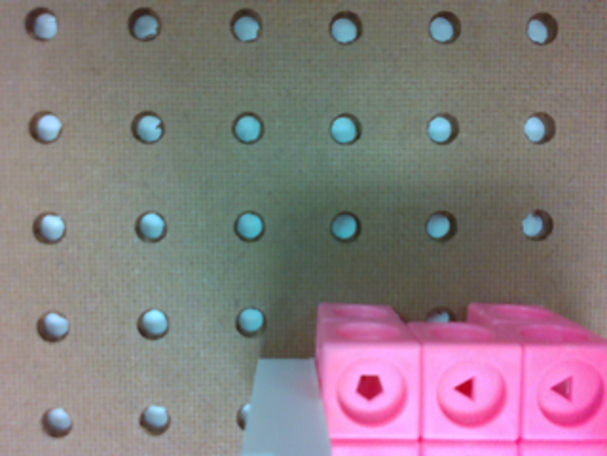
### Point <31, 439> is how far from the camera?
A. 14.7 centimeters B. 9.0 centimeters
A. 14.7 centimeters

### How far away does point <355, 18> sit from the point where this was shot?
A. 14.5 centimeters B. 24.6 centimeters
A. 14.5 centimeters

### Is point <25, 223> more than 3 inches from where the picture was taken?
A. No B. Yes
B. Yes

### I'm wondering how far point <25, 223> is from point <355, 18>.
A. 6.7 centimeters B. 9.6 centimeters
B. 9.6 centimeters

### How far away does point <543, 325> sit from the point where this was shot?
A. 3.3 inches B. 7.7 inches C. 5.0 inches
C. 5.0 inches

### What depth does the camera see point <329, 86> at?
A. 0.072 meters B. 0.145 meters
B. 0.145 meters

